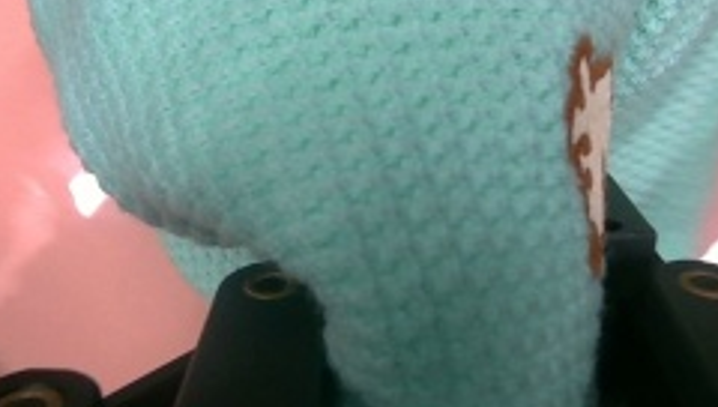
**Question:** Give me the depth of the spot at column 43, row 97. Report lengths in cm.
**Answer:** Approximately 14.7 cm.

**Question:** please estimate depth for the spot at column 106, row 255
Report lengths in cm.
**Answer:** Approximately 14.7 cm.

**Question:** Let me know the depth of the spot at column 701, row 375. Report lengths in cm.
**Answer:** Approximately 6.0 cm.

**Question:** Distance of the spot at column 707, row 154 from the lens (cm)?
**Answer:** Approximately 11.3 cm.

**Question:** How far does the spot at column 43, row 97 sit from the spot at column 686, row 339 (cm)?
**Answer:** Approximately 13.7 cm.

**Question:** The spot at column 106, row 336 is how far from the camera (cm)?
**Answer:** Approximately 14.9 cm.

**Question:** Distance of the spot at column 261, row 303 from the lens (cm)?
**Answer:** Approximately 7.7 cm.

